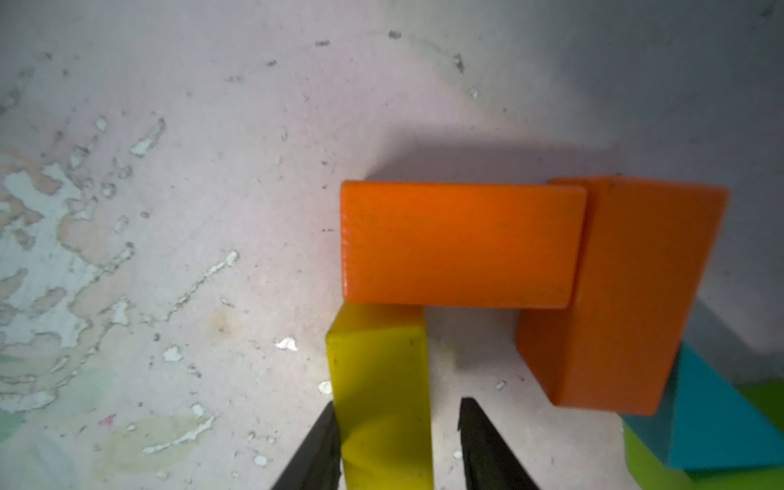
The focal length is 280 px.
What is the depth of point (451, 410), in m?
0.113
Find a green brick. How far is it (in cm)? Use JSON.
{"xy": [649, 466], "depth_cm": 10.1}
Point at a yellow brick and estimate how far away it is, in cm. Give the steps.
Location: (382, 382)
Opposite edges: (333, 399), (428, 395)
Size in pixels = sqrt((428 - 333)^2 + (399 - 395)^2) = 95 px
Actual size: about 2.7 cm
Distance = focal length * actual size / size in pixels = 280 * 2.7 / 95 = 8.0 cm
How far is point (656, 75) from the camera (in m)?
0.086
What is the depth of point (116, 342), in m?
0.111
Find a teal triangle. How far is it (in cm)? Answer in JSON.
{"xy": [713, 415], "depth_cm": 7.8}
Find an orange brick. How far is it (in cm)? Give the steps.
Location: (458, 246)
Opposite edges: (341, 243), (579, 247)
Size in pixels = sqrt((579 - 341)^2 + (247 - 243)^2) = 238 px
Actual size: about 6.0 cm
Distance = focal length * actual size / size in pixels = 280 * 6.0 / 238 = 7.1 cm
